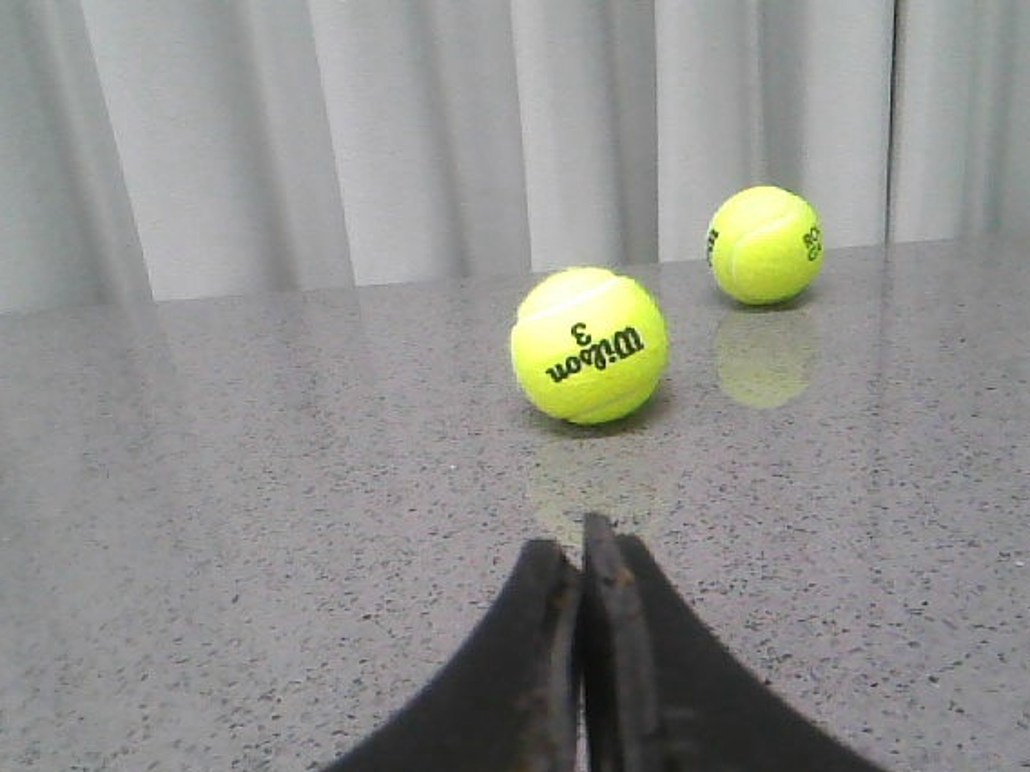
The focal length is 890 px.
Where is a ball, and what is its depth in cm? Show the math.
Position in the image: (586, 345)
Opposite edges: (510, 346), (668, 346)
Apparent size = 668 - 510 = 158 px
True size: about 6.9 cm
Distance = focal length * true size / apparent size = 890 * 6.9 / 158 = 38.9 cm
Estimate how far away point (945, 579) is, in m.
0.27
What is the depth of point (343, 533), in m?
0.34
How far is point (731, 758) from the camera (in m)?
0.07
